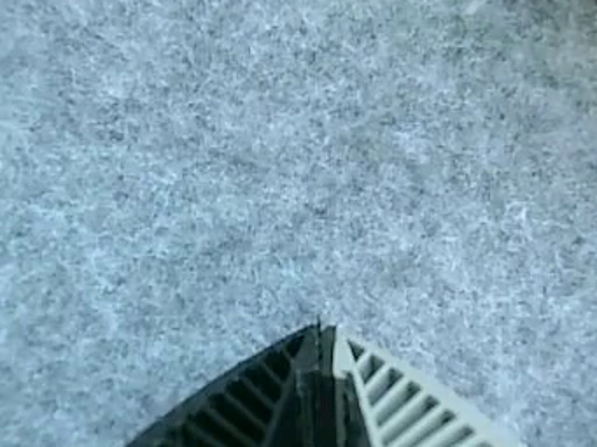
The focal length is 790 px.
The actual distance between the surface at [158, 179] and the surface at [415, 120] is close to 4.5 cm.
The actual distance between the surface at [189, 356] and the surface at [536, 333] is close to 6.0 cm.
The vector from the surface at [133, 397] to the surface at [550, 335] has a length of 7.2 cm.
